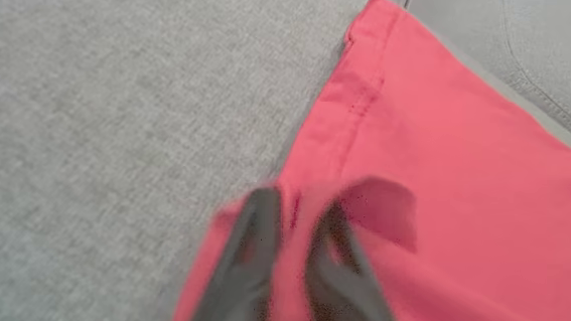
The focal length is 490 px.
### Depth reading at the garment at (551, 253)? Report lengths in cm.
roughly 17.9 cm

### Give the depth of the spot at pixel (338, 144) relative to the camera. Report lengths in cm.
roughly 15.2 cm

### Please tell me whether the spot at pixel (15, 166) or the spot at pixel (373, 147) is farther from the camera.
the spot at pixel (373, 147)

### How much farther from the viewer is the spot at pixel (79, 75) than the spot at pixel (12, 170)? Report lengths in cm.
roughly 2.4 cm

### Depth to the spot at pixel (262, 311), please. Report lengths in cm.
roughly 7.6 cm

